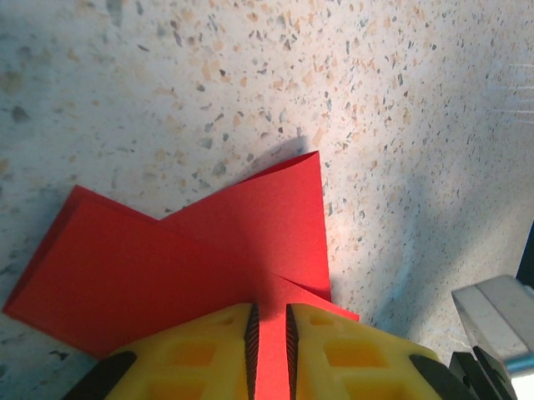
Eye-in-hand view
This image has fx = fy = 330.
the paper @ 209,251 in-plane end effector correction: left 1.5 cm, up 2.7 cm
